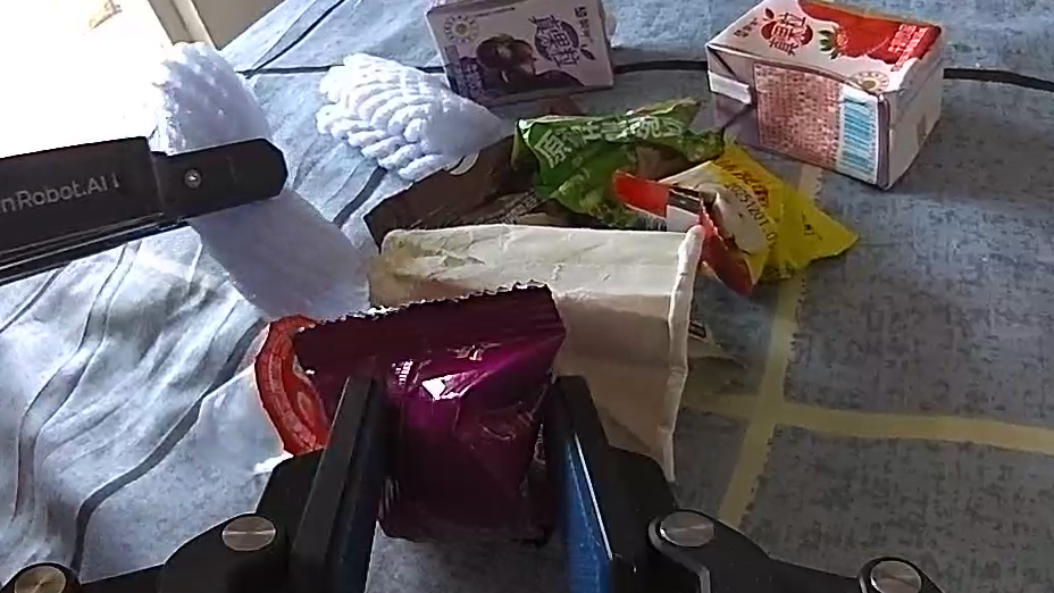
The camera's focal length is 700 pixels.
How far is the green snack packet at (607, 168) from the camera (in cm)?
22.3
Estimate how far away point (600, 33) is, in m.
0.277
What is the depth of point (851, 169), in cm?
19.5
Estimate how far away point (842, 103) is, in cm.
18.8
